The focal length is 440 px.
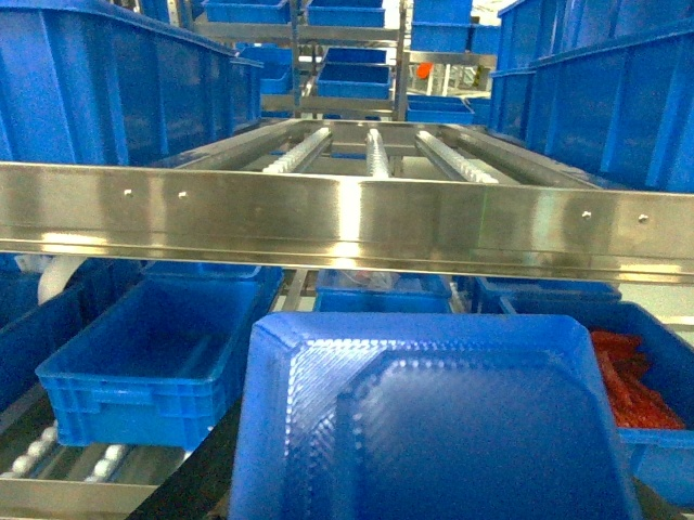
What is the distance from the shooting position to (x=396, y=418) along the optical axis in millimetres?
67

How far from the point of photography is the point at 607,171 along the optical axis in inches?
21.19

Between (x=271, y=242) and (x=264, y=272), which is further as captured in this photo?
(x=264, y=272)

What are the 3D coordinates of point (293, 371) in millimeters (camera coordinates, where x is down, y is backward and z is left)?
(17, -73, 11)

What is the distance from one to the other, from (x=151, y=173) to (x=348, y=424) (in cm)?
42.8

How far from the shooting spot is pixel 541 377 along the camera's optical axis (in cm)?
7.1

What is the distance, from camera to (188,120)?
25.47 inches

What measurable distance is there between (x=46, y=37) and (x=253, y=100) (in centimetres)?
78.6

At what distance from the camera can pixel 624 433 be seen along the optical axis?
648 millimetres

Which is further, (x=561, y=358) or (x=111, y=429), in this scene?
(x=111, y=429)

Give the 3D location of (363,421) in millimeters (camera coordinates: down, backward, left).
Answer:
(23, -66, -1)

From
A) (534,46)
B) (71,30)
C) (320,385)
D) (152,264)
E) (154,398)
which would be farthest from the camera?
(152,264)

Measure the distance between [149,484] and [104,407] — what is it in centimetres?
15.5

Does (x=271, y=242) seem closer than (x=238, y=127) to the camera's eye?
Yes

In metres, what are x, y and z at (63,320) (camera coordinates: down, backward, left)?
(0.116, -1.043, 0.701)

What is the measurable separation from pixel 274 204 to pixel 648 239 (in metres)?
0.393

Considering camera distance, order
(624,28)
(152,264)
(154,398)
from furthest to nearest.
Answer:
1. (152,264)
2. (154,398)
3. (624,28)

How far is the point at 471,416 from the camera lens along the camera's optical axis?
0.067 meters

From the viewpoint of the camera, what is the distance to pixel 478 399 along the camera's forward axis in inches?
2.72

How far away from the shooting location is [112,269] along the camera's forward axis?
1.256 m

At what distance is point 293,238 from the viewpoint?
46.3cm

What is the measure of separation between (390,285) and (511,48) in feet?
2.144
